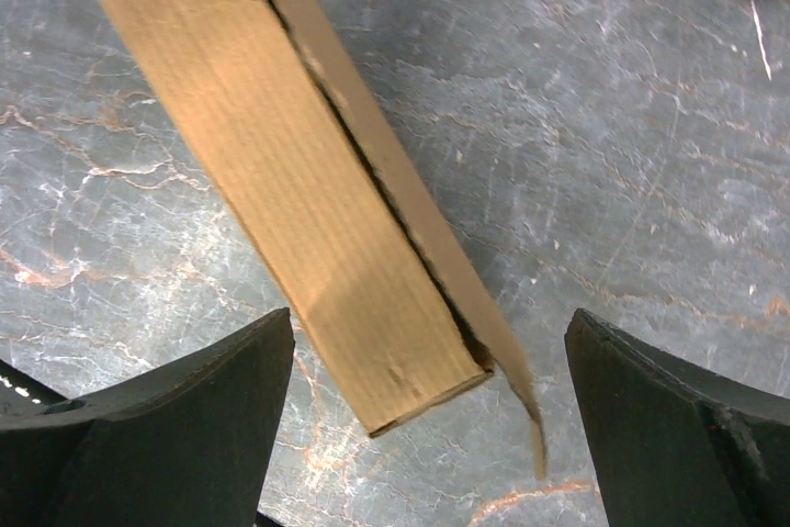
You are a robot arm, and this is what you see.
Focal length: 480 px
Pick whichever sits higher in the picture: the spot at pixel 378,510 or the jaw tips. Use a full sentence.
The jaw tips are higher in the picture.
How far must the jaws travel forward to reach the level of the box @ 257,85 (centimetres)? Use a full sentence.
Along the tool axis, the box @ 257,85 sits beyond the tool tip by 6.4 centimeters.
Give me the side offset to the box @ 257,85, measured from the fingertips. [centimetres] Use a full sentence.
The off-center distance of the box @ 257,85 from the gripper centerline is 5.7 centimeters to the left.
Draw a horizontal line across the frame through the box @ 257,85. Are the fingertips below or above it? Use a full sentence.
The fingertips appear below the box @ 257,85 in the frame.
